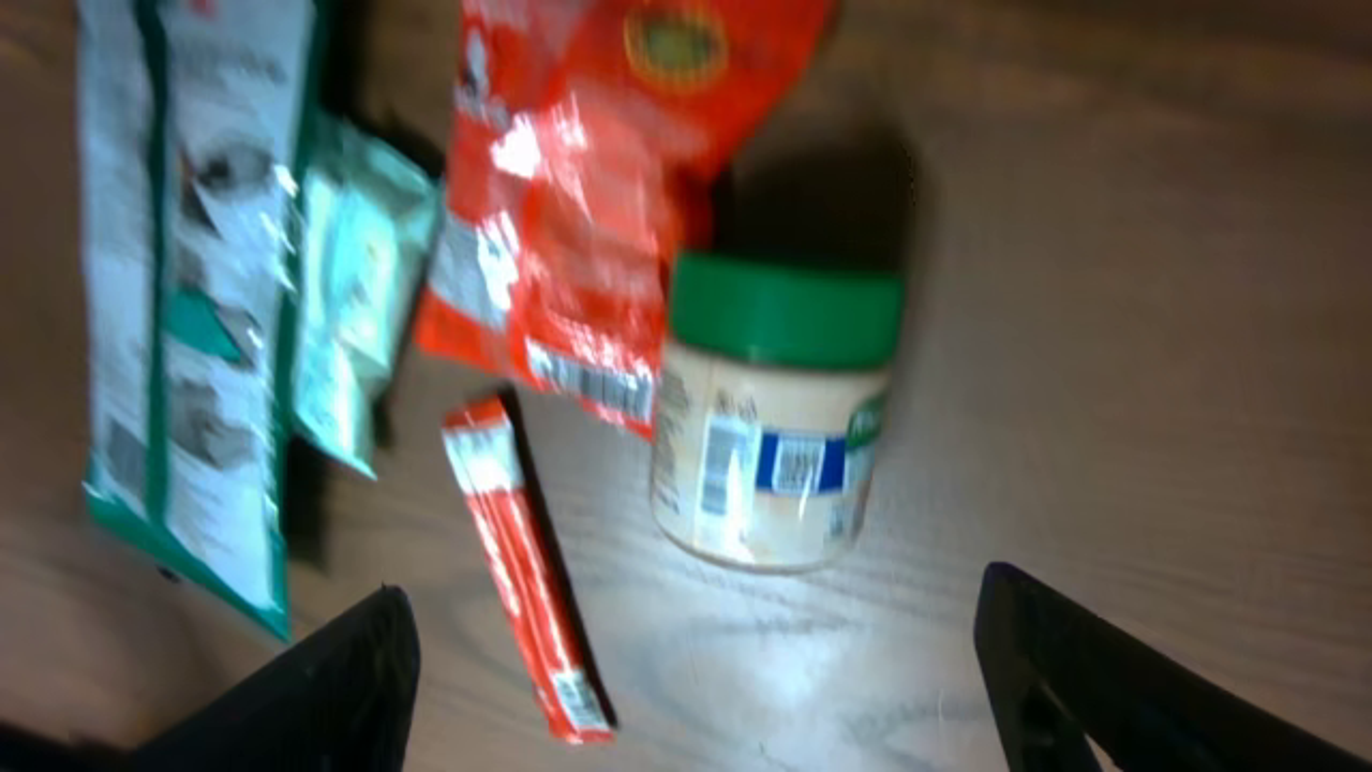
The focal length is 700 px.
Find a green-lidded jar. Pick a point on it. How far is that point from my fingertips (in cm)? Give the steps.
Where the fingertips would meet: pixel (678, 638), depth ≈ 9.5 cm
Green-lidded jar: pixel (772, 419), depth ≈ 17.7 cm
Forward = object depth − fingertip depth = 17.7 − 9.5 = 8.2 cm
Right of the fingertips ≈ 2.4 cm
Down from the fingertips ≈ -2.6 cm
Total distance = √(forward² + right² + down²) = √(8.2² + 2.4² + (-2.6)²) = 8.9 cm
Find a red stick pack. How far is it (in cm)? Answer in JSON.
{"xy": [526, 567], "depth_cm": 27.8}
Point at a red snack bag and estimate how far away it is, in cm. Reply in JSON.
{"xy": [582, 215], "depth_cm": 20.6}
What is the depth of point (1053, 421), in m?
0.221
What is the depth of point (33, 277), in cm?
32.4
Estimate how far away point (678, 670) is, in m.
0.283
